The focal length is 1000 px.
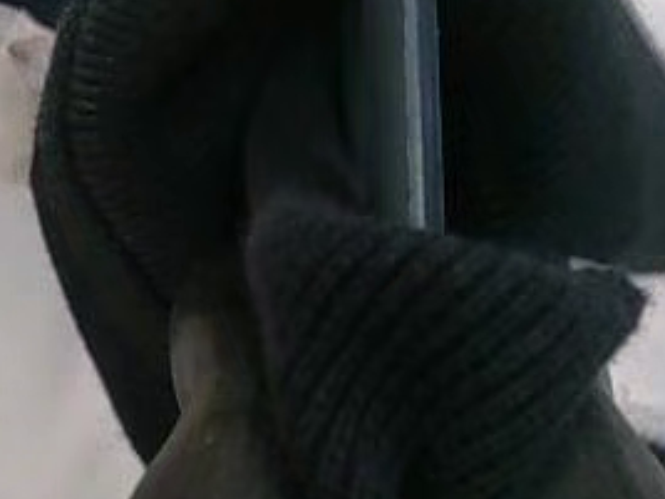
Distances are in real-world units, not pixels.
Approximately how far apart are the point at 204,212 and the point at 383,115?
26 mm

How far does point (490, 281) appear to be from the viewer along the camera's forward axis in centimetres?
5.6

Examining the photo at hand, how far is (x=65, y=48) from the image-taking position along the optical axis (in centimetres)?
9.6

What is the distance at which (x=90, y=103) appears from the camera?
0.094 meters

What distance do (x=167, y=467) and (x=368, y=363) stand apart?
0.054 ft

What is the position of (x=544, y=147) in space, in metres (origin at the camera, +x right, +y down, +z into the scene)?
(0.021, -0.010, 0.099)

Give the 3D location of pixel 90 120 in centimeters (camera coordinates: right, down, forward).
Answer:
(-2.3, -1.2, 9.5)

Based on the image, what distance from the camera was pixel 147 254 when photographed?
4.01 inches

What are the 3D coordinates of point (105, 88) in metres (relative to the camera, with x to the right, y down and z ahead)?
(-0.021, -0.015, 0.093)

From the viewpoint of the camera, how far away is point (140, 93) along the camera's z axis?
93mm

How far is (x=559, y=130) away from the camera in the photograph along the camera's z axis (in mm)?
98

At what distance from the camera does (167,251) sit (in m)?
0.102

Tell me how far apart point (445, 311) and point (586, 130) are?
49mm

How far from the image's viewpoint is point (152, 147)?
0.097 metres

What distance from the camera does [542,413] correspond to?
57mm
